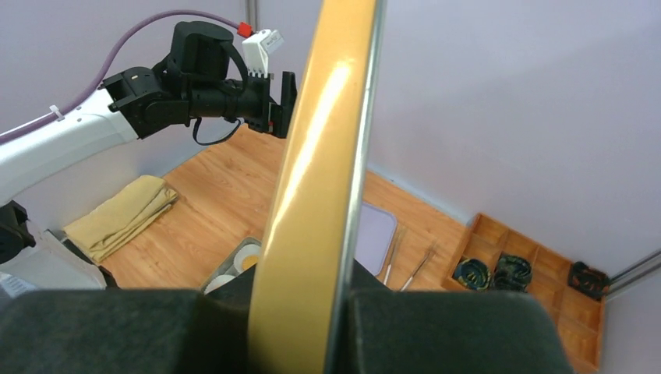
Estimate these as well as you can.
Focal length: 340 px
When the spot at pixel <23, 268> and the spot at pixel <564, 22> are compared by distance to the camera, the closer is the spot at pixel <23, 268>.
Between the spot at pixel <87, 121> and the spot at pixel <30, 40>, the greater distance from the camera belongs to the spot at pixel <30, 40>.
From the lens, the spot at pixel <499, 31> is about 27 inches away.
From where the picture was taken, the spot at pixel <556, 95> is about 27 inches away.
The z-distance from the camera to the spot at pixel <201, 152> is 41 inches.
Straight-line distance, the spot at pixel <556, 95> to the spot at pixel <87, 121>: 32 inches.
